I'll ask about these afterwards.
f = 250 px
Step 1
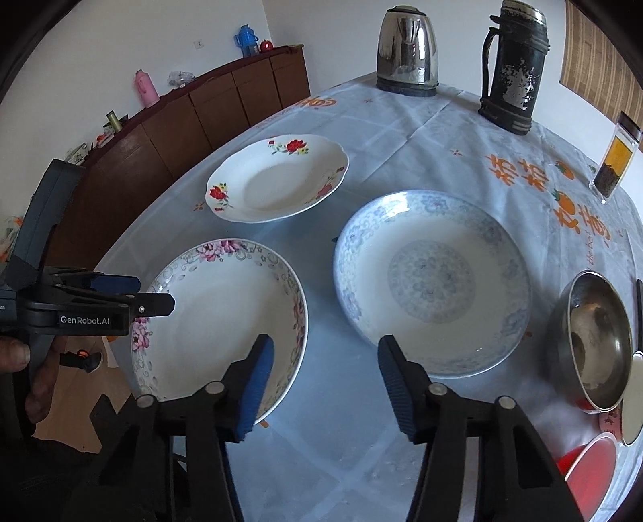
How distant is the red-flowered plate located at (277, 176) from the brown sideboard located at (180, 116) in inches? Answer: Approximately 68.0 inches
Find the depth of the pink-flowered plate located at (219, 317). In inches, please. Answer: Approximately 8.3 inches
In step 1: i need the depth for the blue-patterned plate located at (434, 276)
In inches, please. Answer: Approximately 8.0 inches
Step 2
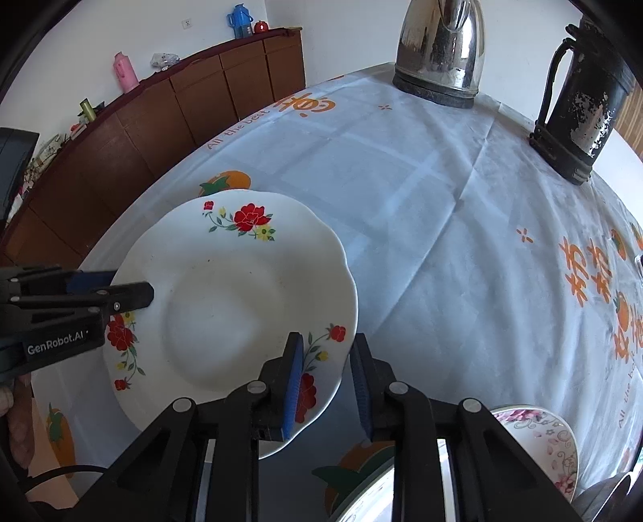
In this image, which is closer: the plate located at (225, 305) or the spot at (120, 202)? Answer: The plate located at (225, 305)
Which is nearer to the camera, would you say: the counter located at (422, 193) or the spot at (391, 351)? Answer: The spot at (391, 351)
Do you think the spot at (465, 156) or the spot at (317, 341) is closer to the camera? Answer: The spot at (317, 341)
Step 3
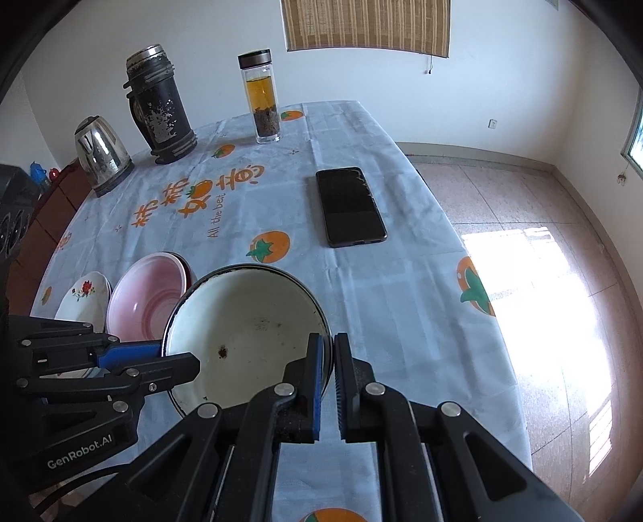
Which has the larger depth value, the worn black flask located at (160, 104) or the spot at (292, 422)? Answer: The worn black flask located at (160, 104)
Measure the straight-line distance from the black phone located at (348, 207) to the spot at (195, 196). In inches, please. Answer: Approximately 11.1 inches
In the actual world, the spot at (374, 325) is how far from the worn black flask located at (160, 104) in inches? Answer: Approximately 25.0 inches
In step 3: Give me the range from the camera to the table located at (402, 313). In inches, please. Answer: Approximately 9.8 inches
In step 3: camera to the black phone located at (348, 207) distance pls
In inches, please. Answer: Approximately 13.1 inches
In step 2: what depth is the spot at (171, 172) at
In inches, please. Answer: Approximately 9.3 inches
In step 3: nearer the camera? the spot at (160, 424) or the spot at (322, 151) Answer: The spot at (160, 424)
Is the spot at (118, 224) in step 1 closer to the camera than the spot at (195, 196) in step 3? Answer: No
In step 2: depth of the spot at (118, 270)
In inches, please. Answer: Approximately 5.5 inches
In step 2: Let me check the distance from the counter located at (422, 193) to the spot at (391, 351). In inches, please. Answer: Approximately 5.6 inches
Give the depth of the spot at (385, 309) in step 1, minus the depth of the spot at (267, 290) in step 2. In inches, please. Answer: 1.5 inches
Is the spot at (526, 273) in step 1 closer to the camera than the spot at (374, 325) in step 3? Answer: Yes
